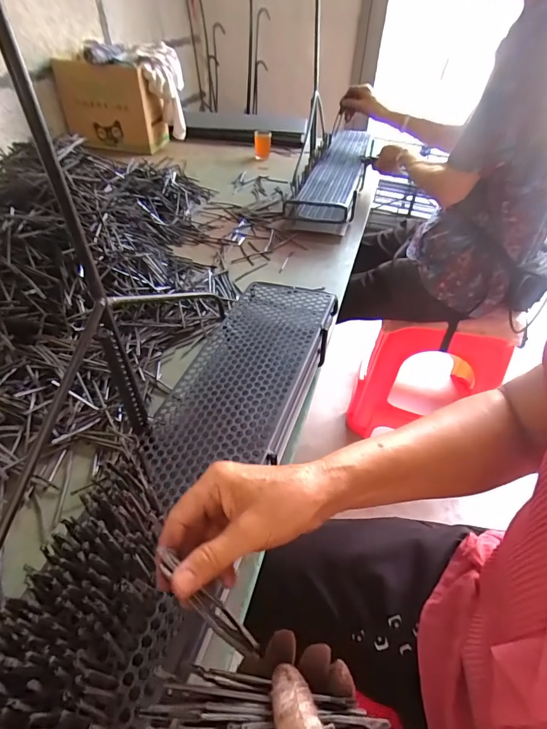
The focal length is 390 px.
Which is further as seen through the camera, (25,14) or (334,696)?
(25,14)

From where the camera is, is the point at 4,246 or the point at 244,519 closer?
the point at 244,519

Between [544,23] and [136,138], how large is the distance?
116.8 centimetres

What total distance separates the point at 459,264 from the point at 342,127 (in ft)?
2.461

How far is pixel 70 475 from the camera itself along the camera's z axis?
0.473 meters

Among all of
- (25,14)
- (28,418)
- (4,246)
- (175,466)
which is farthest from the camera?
(25,14)

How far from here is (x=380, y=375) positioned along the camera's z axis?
3.659 feet

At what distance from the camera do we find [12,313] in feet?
1.941

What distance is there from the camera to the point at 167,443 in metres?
0.424

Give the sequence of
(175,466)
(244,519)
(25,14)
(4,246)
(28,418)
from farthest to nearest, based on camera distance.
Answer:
(25,14) > (4,246) > (28,418) > (175,466) > (244,519)

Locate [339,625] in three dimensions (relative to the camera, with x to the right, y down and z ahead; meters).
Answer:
(0.067, 0.267, 0.403)

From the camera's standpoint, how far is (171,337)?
65.2cm

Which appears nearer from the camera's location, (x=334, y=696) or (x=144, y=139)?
(x=334, y=696)

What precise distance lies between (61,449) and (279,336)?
31.9 cm

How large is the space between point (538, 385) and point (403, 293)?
59.9cm

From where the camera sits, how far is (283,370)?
50.0 centimetres

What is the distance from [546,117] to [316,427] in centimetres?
92.4

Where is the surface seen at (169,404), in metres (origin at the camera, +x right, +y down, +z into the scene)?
(-0.122, 0.047, 0.463)

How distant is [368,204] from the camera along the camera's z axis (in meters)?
1.186

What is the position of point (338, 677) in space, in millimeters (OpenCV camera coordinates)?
(44, 214, 269)

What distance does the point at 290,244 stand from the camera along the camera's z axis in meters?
0.917

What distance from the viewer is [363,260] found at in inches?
44.38

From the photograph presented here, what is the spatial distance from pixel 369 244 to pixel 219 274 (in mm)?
535
